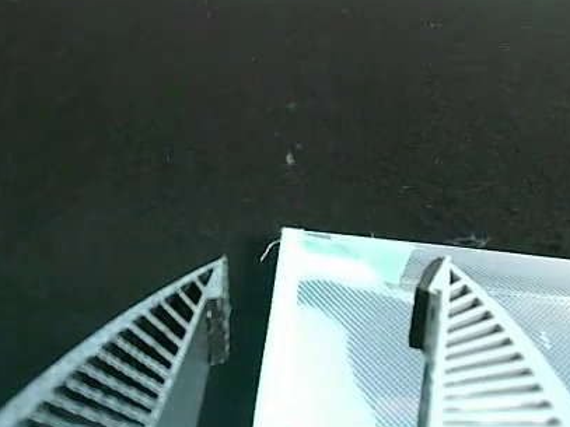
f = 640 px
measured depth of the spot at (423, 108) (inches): 14.2
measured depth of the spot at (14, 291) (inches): 11.0
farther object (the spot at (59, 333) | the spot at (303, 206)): spot at (303, 206)
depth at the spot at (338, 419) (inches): 10.0
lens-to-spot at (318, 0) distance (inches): 16.3
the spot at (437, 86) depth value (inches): 14.7
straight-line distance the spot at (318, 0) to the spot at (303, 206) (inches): 6.7
